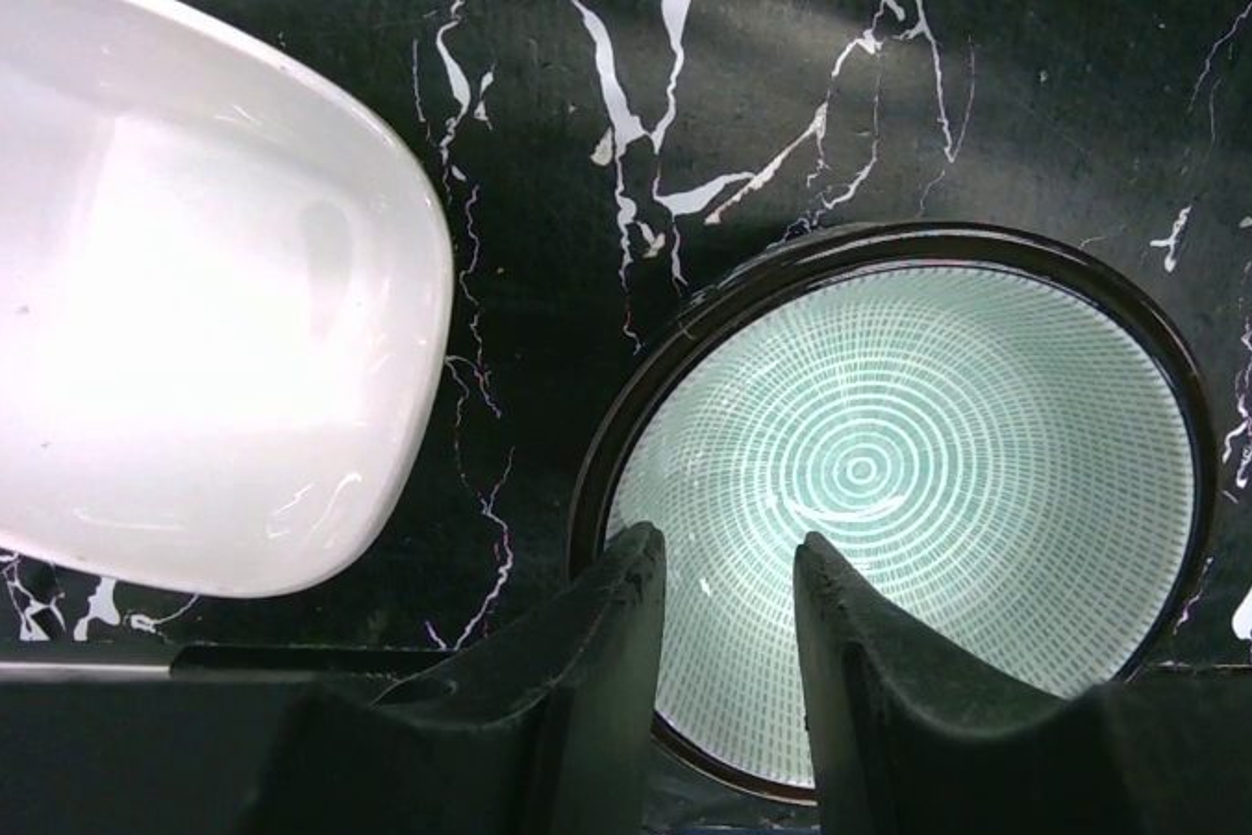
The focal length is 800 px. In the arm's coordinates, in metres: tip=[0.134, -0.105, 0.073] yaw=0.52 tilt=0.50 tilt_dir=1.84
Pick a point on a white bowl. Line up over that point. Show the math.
White bowl: at (210, 249)
Going straight down, the gripper lands at: (712, 494)
Gap right in the picture ≈ -0.103 m
Gap up in the picture ≈ 0.049 m
Picture right, in the arm's axes = (cos(yaw), sin(yaw)) = (cos(0.52), sin(0.52)) = (0.868, 0.497)
Picture up, in the arm's axes = (-sin(yaw), cos(yaw)) = (-0.497, 0.868)
Move = gap right × picture right + gap up × picture up = -0.103 × (0.868, 0.497) + 0.049 × (-0.497, 0.868) = (-0.114, -0.009) m
New position = tip + move = (0.134, -0.105) + (-0.114, -0.009) = (0.020, -0.114) m
Length of the move = √((-0.114)² + (-0.009)²) = 0.114 m
Lined up before moving (within 0.02 m)? 0.114 ≥ 0.02, so no
